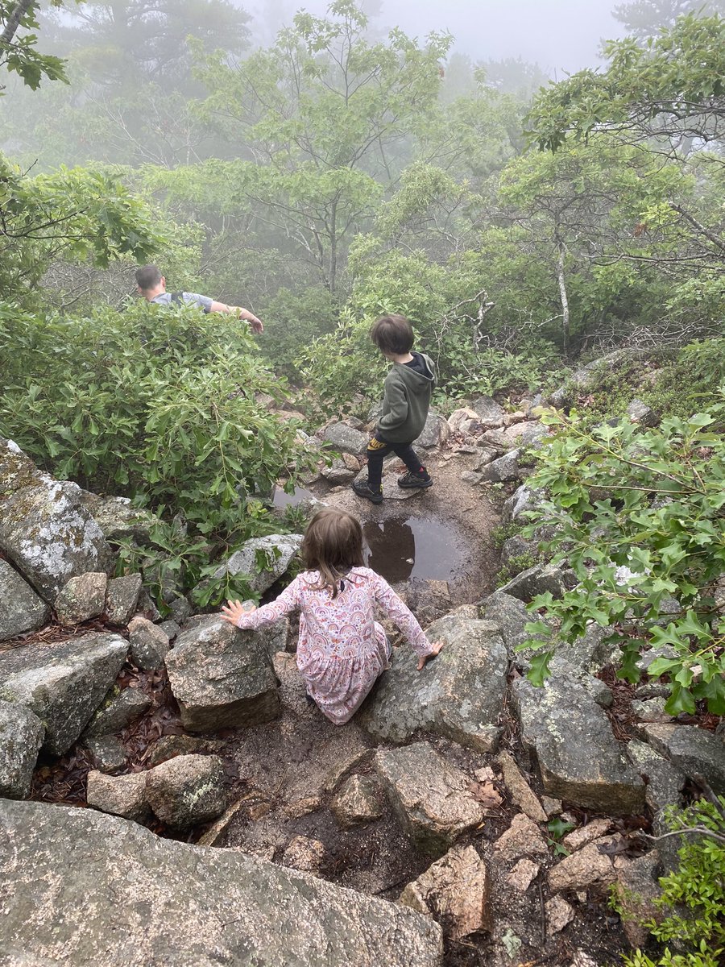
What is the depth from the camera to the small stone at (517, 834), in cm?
229.5
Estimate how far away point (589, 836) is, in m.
2.281
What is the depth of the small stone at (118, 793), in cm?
235.2
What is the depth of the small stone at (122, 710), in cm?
279.3
